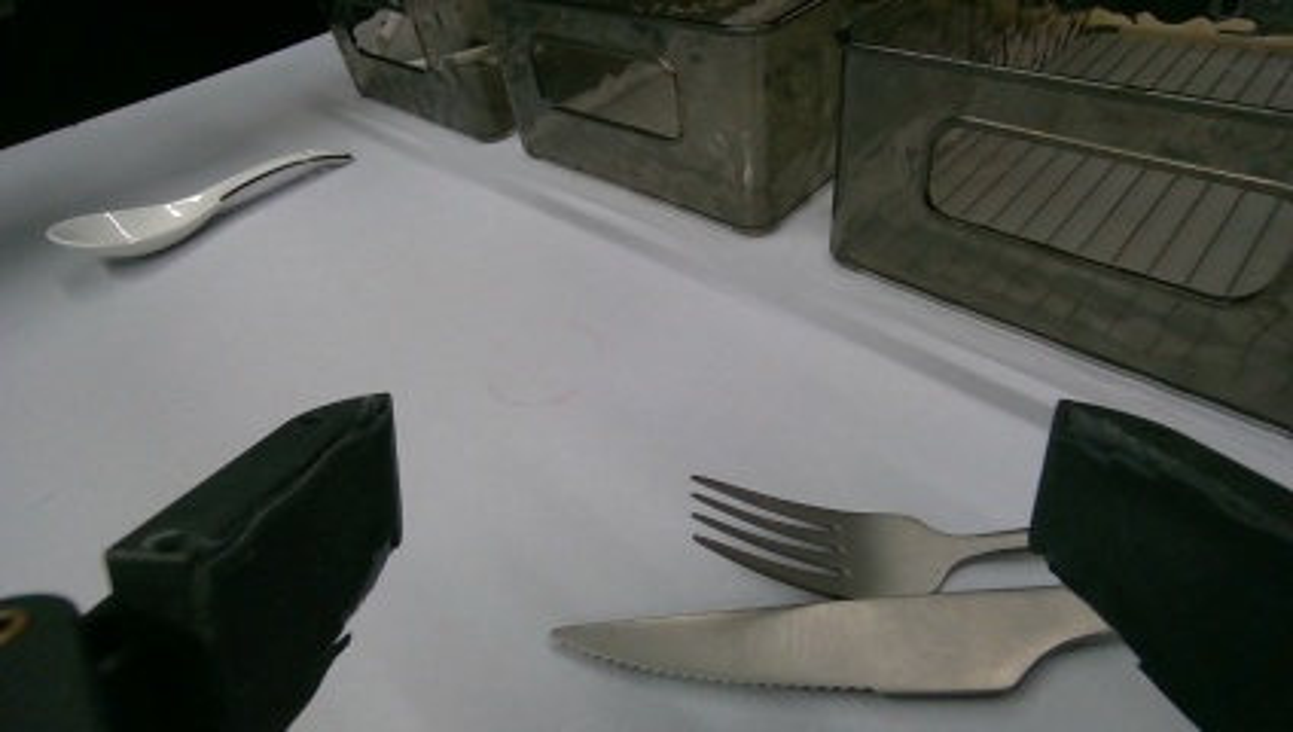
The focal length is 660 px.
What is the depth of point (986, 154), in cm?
26.9
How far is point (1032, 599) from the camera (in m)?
0.143
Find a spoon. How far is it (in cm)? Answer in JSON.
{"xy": [132, 233], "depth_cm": 31.3}
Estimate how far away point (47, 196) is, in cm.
38.3
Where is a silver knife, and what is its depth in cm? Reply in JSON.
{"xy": [959, 642], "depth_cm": 13.9}
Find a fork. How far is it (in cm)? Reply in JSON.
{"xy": [867, 556], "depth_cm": 15.6}
